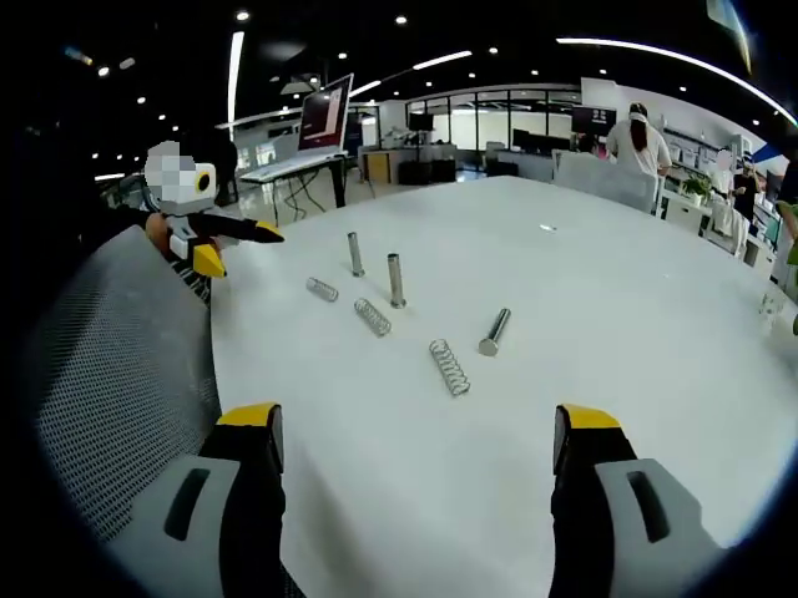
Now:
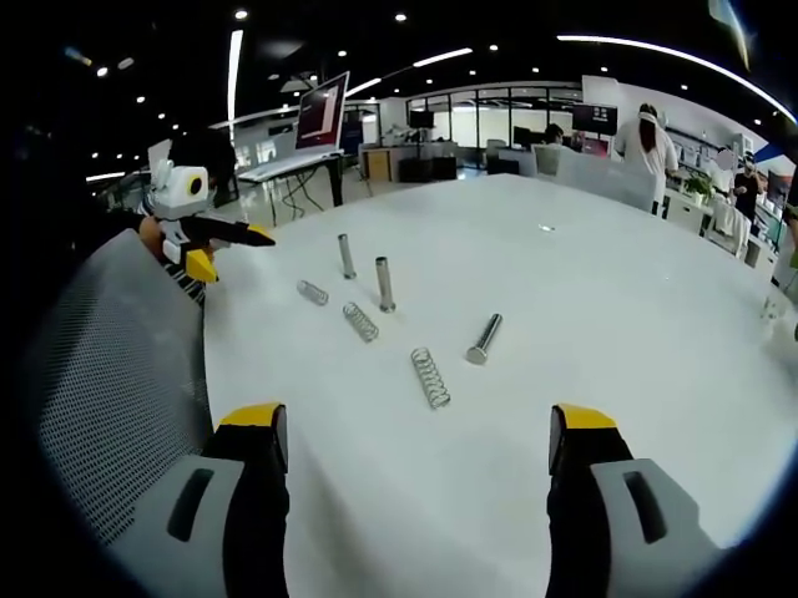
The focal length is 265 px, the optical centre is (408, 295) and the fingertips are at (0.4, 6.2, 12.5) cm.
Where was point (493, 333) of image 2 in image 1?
[502, 326]
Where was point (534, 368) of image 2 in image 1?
[542, 360]
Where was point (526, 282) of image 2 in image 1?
[531, 279]
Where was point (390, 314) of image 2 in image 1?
[401, 310]
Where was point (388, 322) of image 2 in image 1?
[399, 317]
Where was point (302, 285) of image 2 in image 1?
[311, 283]
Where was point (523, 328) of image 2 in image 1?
[528, 323]
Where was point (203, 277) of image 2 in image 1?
[211, 271]
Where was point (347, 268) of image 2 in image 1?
[355, 266]
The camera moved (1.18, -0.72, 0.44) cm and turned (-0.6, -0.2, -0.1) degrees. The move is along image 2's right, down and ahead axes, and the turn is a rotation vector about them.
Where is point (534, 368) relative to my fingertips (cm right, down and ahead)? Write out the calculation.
Same point in image 1: (542, 360)
Lens distortion: significant, but it mostly cancels in the depth
Without the rotation = (542, 360) rotated by (0.6, 0.2, 0.1) degrees = (543, 357)
Shift in y = 357 - 368 = -11 px
Pixels from centre = 357 - 295 = 62 px
Depth = (focal length * move down - pixels from centre * move ahead) / shift = (265 * (-0.72) - 62 * 0.44) / (-11) = (-190.8 - 27.28) / (-11) = -218.08 / (-11) = 19.8 cm
Right of the camera ≈ 10.5 cm
Down from the camera ≈ 6.1 cm
Offset = (right, down, depth) - fingertips = (10.5, 6.1, 19.8) - (0.4, 6.2, 12.5) = (10.1, -0.1, 7.3) cm
Between the fingers? no
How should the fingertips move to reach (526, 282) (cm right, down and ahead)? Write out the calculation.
Same point in image 1: (531, 279)
Lens distortion: small
Without the rotation = (531, 279) rotated by (0.6, 0.2, 0.1) degrees = (532, 276)
Shift in x = 532 - 526 = 6 px, too small to triangulate
Estimated depth ≈ 30.9 cm
Right of the camera ≈ 14.9 cm
Down from the camera ≈ -1.7 cm
Offset = (right, down, depth) - fingertips = (14.9, -1.7, 30.9) - (0.4, 6.2, 12.5) = (14.5, -7.9, 18.4) cm
Between the fingers? no
